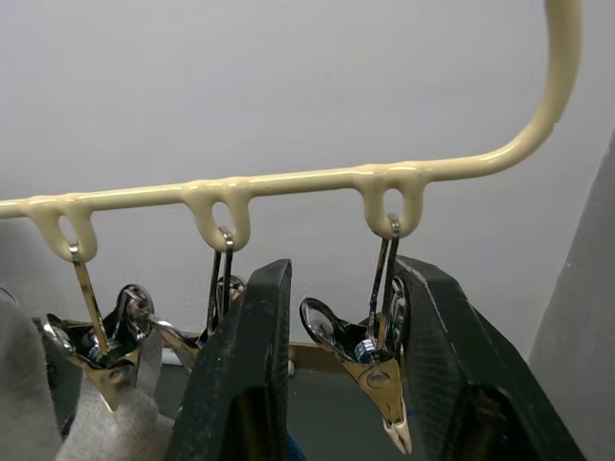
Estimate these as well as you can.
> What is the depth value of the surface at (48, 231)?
113 millimeters
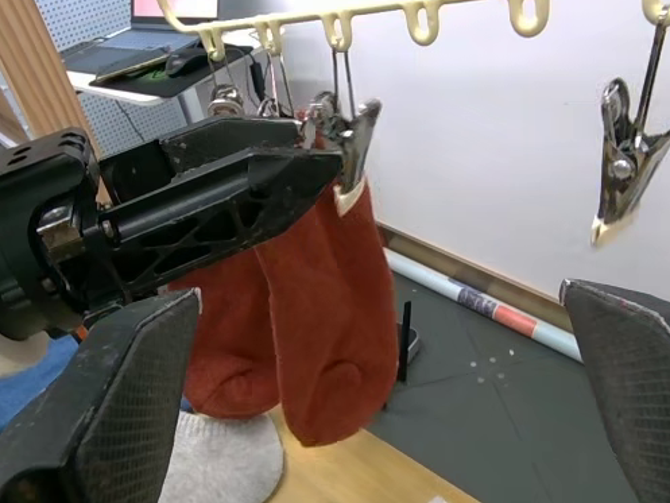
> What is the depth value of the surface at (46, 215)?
142 millimeters
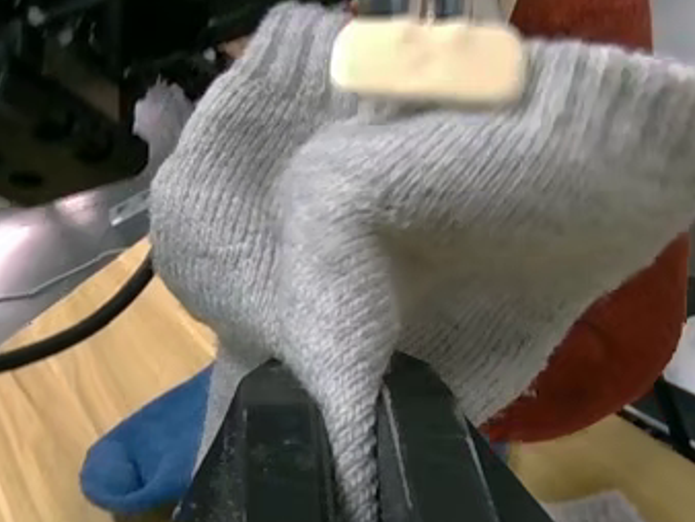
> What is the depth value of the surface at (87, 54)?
122 millimeters
